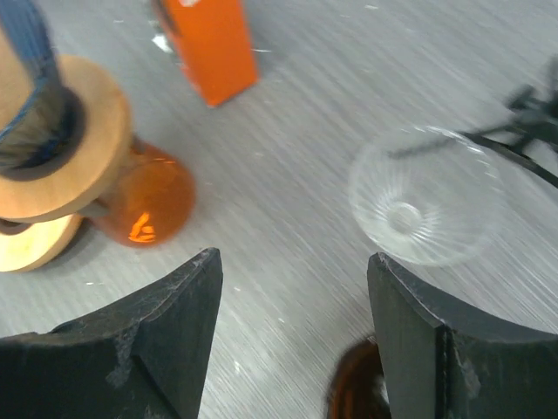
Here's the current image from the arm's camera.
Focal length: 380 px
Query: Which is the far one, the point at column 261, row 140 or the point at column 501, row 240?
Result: the point at column 261, row 140
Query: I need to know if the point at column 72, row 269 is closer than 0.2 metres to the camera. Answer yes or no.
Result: no
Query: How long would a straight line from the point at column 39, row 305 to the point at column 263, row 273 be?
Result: 0.199 metres
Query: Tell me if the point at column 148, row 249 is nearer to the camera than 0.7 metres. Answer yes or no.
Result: yes
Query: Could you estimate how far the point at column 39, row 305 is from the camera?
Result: 0.337 metres
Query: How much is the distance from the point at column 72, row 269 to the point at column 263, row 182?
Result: 0.186 metres
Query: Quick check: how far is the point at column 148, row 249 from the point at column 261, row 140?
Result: 0.140 metres
